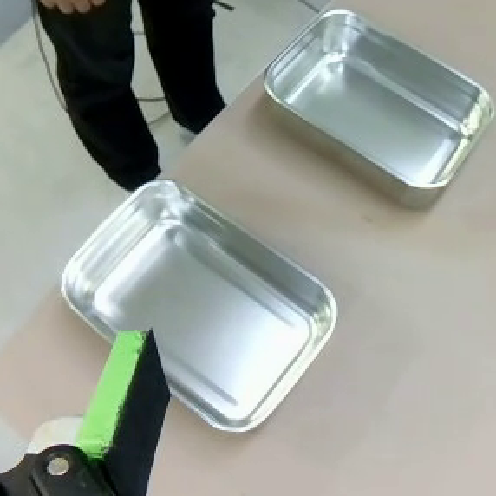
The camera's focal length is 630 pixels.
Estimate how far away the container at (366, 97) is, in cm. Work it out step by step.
True span ≈ 18.8 cm
Edges: (291, 45), (463, 160)
Span in pixels = sqrt((463 - 291)^2 + (160 - 45)^2) = 207 px
Distance from the camera = focal length * true span / span in pixels = 630 * 18.8 / 207 = 57.2 cm
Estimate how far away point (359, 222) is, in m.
0.533
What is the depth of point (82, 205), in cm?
152.4
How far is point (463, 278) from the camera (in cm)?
51.0
